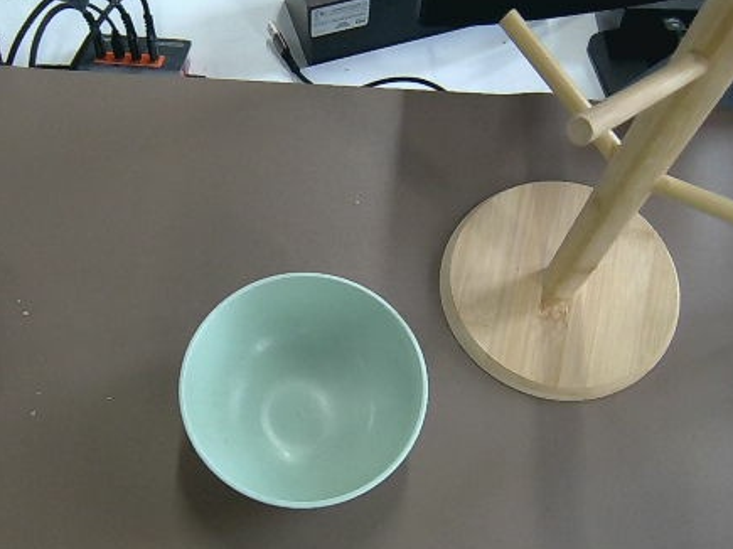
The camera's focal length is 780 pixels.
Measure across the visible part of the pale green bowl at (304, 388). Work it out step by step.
True size ≈ 13.3 cm
Opposite edges: (179, 390), (427, 390)
Size in the image = 427 − 179 = 248 px
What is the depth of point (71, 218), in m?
0.520
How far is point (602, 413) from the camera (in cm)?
47.3
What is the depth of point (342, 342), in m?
0.458
